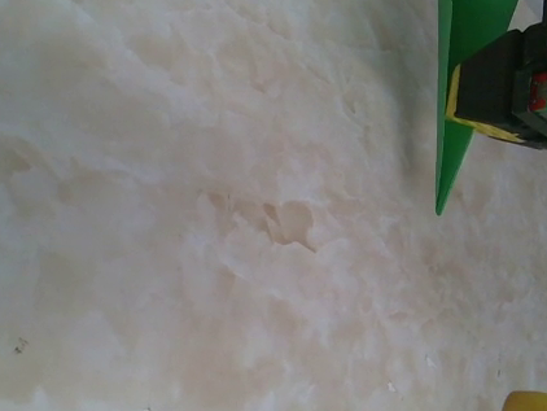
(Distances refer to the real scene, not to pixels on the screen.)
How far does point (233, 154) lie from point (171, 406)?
12.5cm

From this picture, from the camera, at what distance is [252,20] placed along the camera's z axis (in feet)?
0.967

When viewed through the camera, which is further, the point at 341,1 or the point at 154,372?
the point at 341,1

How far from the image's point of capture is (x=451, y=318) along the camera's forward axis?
0.394 m

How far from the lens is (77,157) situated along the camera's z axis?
200 millimetres

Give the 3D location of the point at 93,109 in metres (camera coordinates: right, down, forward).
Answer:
(-0.075, -0.040, 0.210)

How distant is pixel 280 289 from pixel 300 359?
3.8 centimetres

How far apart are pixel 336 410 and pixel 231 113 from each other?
0.562ft

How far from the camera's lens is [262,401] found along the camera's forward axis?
243mm

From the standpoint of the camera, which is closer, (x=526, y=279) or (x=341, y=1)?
(x=341, y=1)

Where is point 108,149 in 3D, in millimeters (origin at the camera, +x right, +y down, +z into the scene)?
(-69, -23, 211)

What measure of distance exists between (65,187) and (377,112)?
0.803 ft

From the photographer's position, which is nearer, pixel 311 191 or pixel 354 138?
pixel 311 191

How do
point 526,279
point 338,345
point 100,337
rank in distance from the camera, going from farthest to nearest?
point 526,279
point 338,345
point 100,337

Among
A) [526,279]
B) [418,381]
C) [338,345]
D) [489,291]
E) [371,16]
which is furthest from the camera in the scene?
[526,279]

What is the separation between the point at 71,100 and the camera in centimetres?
20.4

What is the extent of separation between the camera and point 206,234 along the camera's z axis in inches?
9.43

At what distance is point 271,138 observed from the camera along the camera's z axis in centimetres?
28.7

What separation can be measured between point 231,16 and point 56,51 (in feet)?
0.362

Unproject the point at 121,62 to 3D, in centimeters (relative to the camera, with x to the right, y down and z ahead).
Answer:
(-6.8, -6.3, 22.5)

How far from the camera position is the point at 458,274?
1.361ft

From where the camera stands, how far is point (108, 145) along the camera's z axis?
212 mm

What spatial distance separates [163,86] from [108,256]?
3.41 inches
